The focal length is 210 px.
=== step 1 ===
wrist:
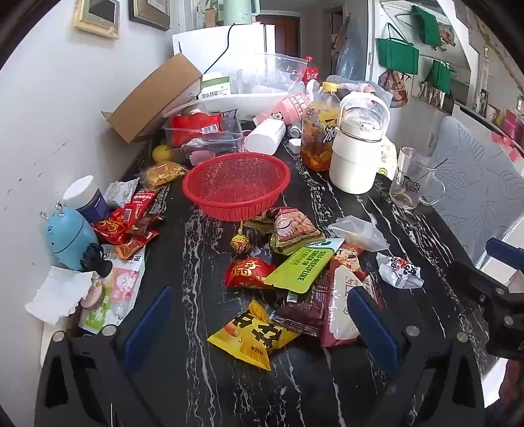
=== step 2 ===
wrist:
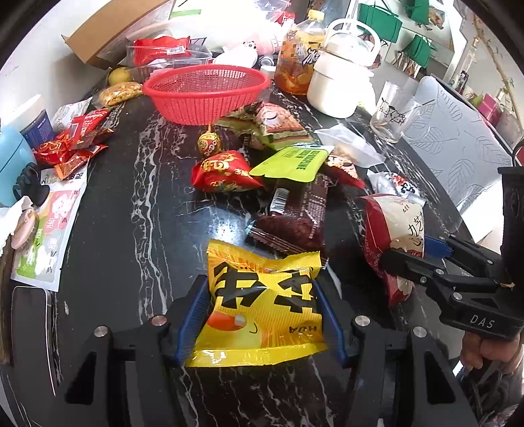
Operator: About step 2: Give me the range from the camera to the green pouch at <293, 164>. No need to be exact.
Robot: It's about 17cm away.
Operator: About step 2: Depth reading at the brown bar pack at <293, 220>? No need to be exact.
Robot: Looks like 16cm.
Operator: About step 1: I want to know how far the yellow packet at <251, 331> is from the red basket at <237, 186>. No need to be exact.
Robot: I get 29cm.
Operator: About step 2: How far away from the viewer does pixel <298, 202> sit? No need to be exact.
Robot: Close to 17cm.
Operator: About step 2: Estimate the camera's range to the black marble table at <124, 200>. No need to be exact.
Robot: Close to 17cm.
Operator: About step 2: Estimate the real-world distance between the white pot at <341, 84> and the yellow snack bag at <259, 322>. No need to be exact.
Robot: Close to 36cm.
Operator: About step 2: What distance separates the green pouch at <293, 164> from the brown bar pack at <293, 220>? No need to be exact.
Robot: Best guess: 5cm.
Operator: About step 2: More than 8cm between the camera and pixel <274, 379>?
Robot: yes
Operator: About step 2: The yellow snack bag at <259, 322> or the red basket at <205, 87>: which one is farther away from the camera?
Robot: The red basket is further.
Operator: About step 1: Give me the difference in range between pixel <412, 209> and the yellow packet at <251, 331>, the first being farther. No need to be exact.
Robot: Roughly 18cm farther from the camera.
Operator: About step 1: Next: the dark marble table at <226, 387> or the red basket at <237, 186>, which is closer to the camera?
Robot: The dark marble table is closer to the camera.
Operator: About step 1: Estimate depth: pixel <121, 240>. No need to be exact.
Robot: Depth: 29cm.
